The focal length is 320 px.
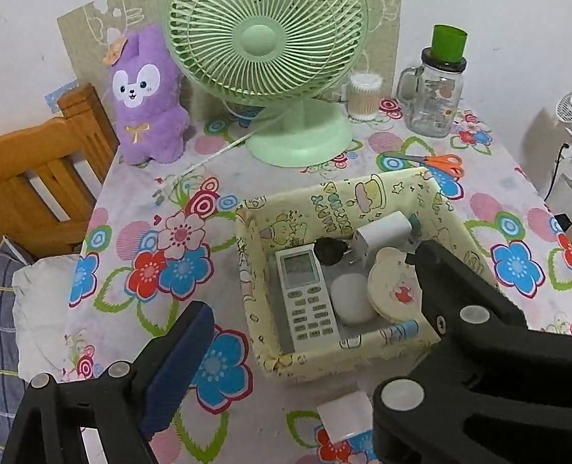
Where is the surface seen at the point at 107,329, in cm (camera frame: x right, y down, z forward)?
(-22.2, 11.9, 32.8)

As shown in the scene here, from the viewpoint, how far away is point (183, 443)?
0.815ft

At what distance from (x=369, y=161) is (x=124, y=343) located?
16.26 inches

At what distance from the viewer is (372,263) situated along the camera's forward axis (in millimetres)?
323

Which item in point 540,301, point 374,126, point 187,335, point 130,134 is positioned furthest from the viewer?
point 374,126

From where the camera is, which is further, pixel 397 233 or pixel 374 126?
pixel 374 126

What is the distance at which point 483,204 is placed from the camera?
37.6 cm

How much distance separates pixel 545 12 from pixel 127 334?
932 mm

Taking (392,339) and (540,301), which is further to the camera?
(540,301)

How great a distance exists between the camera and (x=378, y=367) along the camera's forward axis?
0.276 metres

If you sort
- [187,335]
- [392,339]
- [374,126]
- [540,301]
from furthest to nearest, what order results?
[374,126] → [540,301] → [392,339] → [187,335]

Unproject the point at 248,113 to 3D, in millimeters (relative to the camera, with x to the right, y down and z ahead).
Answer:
(-73, -217, 552)

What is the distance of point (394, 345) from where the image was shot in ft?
0.683

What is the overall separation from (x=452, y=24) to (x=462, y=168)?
29.1cm

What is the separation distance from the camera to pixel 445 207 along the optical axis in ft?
0.873

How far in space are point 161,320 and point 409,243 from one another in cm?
29.2

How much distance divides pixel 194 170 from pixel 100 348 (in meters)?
0.296

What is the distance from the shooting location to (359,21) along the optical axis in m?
0.258

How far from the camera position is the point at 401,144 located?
465mm

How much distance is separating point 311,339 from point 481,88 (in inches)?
25.20

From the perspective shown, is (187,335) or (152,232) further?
(152,232)

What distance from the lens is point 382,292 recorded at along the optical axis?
0.270 meters

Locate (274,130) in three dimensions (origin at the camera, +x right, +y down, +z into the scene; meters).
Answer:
(-0.021, -0.158, 0.476)
